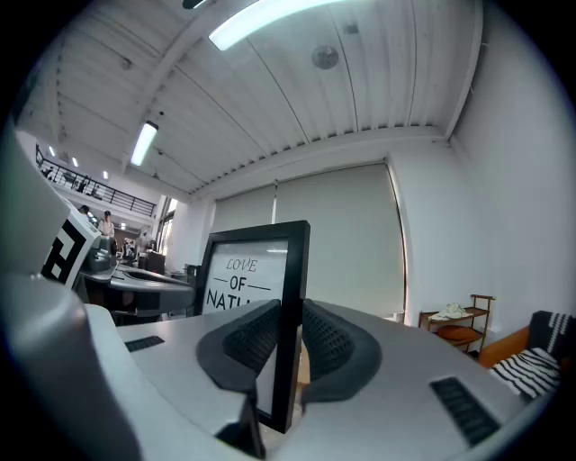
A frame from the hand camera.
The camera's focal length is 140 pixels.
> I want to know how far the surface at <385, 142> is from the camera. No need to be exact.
It's roughly 1.6 meters from the lens.
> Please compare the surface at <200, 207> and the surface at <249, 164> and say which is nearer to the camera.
The surface at <249, 164>, I think.
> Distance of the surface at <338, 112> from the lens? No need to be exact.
Approximately 1.5 meters.
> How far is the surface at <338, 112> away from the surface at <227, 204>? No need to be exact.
About 3.0 meters, straight-line.
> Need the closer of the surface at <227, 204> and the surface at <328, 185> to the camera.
The closer one is the surface at <328, 185>.
